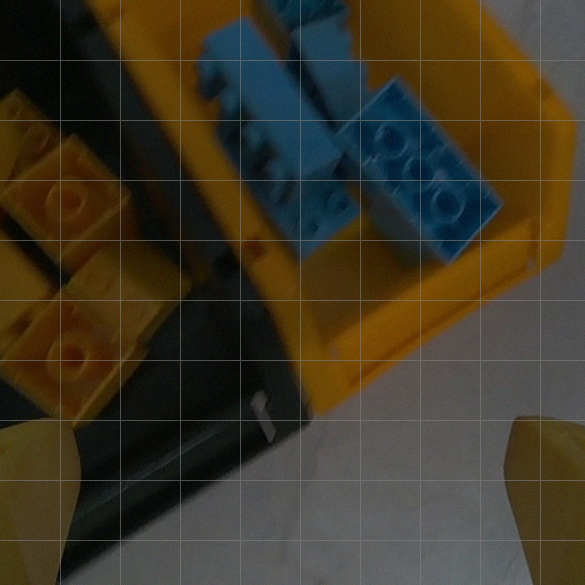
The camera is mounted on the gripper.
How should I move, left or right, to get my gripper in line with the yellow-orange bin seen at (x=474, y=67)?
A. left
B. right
B
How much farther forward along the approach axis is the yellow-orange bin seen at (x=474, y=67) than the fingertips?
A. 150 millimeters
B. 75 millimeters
A
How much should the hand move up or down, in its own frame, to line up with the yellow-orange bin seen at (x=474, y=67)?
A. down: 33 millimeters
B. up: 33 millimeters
B
